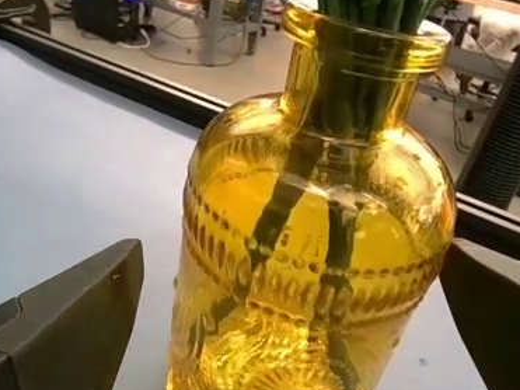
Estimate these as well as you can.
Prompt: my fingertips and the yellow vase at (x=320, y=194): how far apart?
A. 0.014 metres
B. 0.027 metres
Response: B. 0.027 metres

